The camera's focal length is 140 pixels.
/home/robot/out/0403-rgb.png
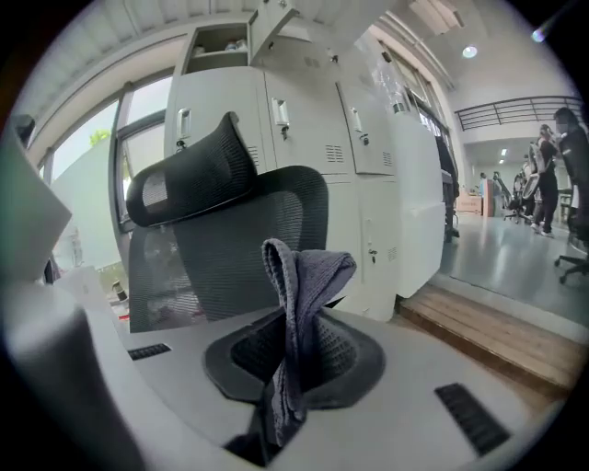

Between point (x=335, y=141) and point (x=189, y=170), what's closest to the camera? point (x=189, y=170)
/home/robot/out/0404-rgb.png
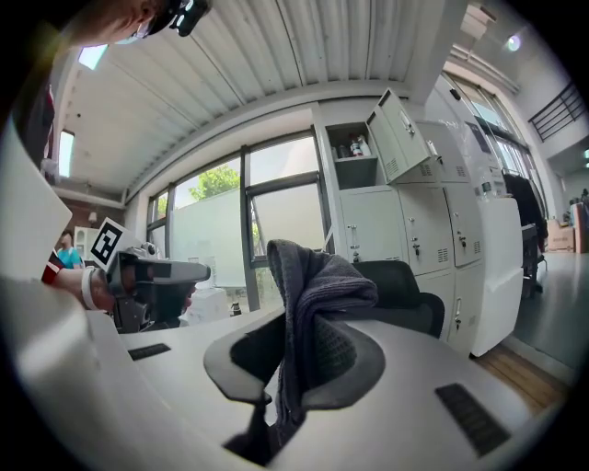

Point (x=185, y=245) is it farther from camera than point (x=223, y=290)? yes
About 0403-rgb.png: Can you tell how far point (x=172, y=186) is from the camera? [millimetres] 217
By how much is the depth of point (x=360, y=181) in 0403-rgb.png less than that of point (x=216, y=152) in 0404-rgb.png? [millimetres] 1175
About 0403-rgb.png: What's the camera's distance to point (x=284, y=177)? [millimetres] 207
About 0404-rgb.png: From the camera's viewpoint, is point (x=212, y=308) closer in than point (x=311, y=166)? yes
